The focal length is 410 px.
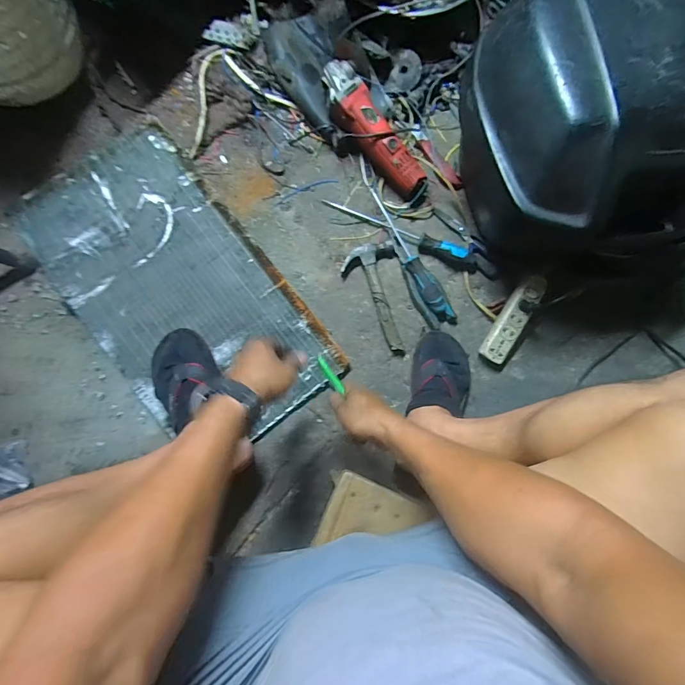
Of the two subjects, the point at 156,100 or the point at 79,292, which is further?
the point at 156,100

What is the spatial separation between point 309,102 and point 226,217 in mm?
288

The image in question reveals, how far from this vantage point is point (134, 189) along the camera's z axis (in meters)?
0.763

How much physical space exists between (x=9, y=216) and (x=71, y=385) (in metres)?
0.348

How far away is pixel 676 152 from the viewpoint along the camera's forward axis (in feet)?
1.708

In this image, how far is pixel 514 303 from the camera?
0.746 meters

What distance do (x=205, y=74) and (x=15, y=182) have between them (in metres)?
0.441

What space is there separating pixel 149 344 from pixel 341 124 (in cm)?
53.7

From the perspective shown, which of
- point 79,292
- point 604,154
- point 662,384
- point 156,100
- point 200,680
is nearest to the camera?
point 200,680

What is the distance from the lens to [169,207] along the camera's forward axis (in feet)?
2.497

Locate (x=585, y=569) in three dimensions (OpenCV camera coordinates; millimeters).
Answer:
(167, 156, 281)

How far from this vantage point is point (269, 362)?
480 millimetres

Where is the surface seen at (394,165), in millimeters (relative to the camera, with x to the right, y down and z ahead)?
(97, -331, 767)

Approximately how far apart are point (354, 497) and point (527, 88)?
60.8cm

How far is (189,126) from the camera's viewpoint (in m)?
0.811

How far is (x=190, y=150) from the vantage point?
80.0cm

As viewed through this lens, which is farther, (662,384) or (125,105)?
(125,105)

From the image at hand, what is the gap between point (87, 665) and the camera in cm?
23.0

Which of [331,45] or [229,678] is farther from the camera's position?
[331,45]

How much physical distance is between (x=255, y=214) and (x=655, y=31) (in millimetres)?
652

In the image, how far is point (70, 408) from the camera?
72.4cm

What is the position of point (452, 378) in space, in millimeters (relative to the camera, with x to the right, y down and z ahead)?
(191, 63, 710)

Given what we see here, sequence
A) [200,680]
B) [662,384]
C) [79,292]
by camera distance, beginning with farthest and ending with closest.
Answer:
1. [79,292]
2. [662,384]
3. [200,680]
